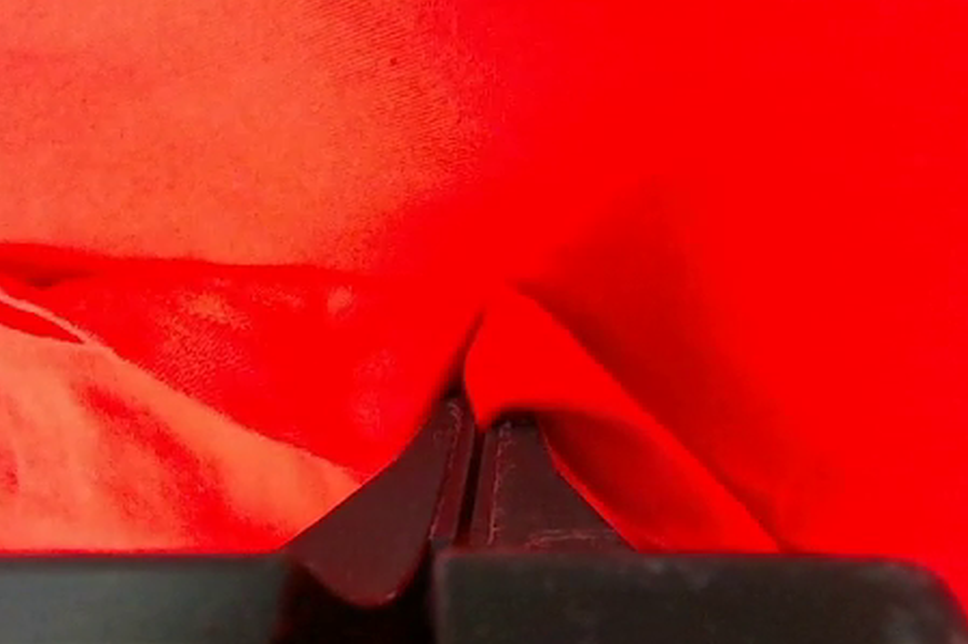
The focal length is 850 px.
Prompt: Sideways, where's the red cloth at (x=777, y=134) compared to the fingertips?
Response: 43mm to the right

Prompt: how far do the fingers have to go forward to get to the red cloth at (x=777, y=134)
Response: 18mm

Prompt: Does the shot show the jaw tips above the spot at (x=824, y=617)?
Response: yes

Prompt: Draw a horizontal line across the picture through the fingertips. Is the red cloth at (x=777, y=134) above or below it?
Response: above

